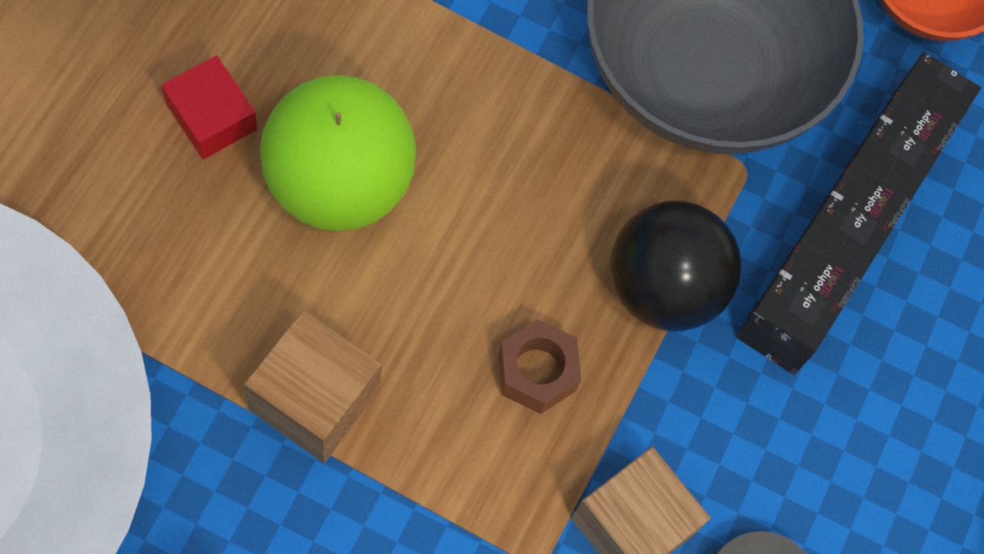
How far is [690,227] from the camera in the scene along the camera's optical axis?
82.7cm

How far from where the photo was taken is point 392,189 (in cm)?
83.7

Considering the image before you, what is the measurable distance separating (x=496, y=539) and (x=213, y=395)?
16.0cm

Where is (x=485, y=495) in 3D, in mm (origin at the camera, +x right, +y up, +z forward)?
(-3, -109, 840)

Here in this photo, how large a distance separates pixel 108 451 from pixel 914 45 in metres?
0.496

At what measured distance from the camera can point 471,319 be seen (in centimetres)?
87.1

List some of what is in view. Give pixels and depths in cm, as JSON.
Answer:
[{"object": "block", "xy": [210, 107], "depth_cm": 87.4}, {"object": "nut", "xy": [549, 344], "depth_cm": 85.6}]

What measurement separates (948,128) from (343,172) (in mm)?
322

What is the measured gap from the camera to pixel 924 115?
0.888 m

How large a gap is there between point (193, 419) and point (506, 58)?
261mm

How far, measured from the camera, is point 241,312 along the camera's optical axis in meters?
0.861

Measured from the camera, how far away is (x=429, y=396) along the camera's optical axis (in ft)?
2.804

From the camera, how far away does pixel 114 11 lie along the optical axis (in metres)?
0.913

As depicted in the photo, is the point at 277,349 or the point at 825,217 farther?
the point at 825,217

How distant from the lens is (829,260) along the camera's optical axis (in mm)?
854

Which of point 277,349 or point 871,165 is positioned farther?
point 871,165

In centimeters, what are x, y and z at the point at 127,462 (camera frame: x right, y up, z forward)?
(-17.6, -8.9, 81.2)

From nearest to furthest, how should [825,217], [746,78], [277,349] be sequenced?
[277,349] → [825,217] → [746,78]
